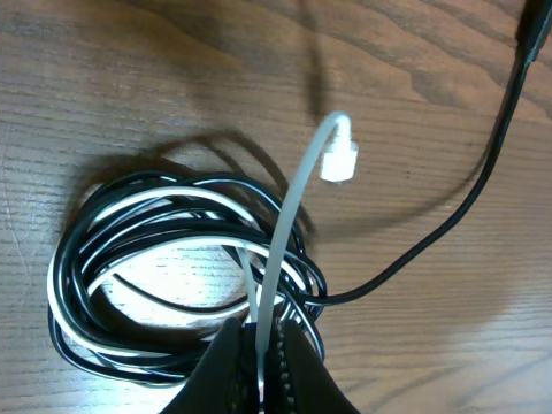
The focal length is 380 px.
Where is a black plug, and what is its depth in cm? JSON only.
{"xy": [531, 40], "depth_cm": 17.7}
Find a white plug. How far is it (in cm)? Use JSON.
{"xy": [340, 155], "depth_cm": 17.3}
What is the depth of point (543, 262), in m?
0.26
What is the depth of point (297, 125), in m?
0.16
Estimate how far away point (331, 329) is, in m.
0.22
